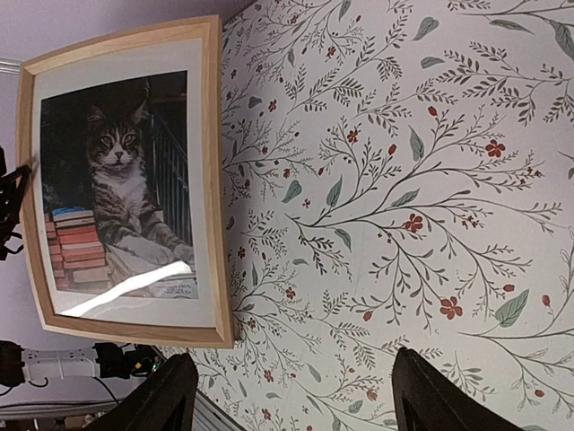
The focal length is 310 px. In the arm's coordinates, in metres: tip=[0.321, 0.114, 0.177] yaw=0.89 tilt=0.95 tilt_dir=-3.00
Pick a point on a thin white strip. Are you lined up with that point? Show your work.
Thin white strip: at (178, 268)
Going straight down, the gripper lands at: (449, 299)
Error right in the picture ≈ -0.313 m
Error up in the picture ≈ 0.027 m
Picture right, in the arm's axes = (cos(yaw), sin(yaw)) = (cos(0.89), sin(0.89)) = (0.629, 0.777)
Picture up, in the arm's axes = (-sin(yaw), cos(yaw)) = (-0.777, 0.629)
Move = error right · picture right + error up · picture up = -0.313 · (0.629, 0.777) + 0.027 · (-0.777, 0.629) = (-0.218, -0.226) m
Target = tip + move = (0.321, 0.114) + (-0.218, -0.226) = (0.103, -0.112) m
Distance to move = √((-0.218)² + (-0.226)²) = 0.314 m
Lined up (within 0.02 m)? 0.314 ≥ 0.02, so no
